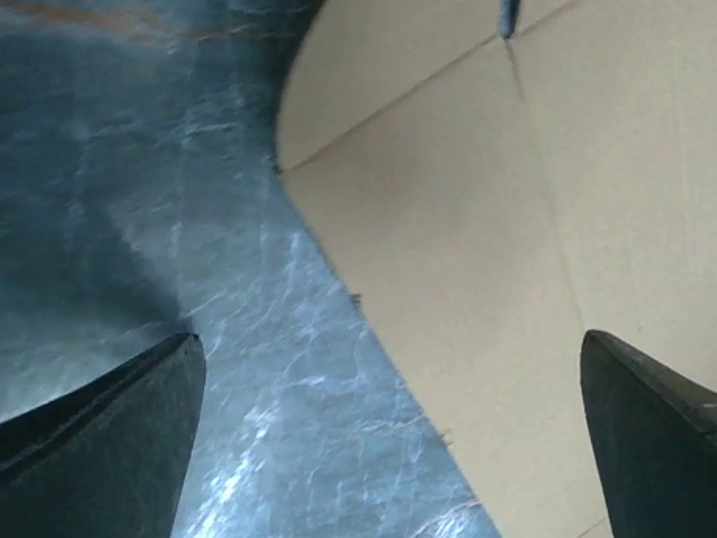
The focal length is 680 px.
(1) Depth reading at the point at (147, 175) in metres? Just the number.
Solution: 0.129
(2) Which is nearest the camera out of the point at (421, 357) and the point at (639, 523)?
Solution: point at (639, 523)
(3) How much distance lies between the point at (278, 387) and the point at (69, 31), point to point in metres? Just the number.
Solution: 0.098
(4) Which is closer to where the photo was taken from, the point at (649, 315) or the point at (278, 387)?
Solution: point at (278, 387)
(5) Depth estimate for the point at (622, 515), please. Use metres. Just the number.
Solution: 0.118
